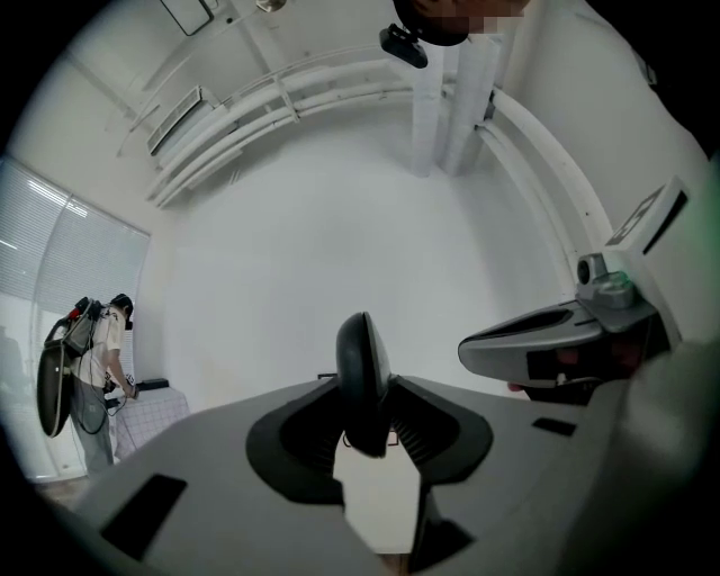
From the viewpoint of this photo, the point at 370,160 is 99.2 centimetres away.
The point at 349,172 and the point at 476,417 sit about 127.3 centimetres from each other.
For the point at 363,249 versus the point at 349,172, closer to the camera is the point at 363,249.
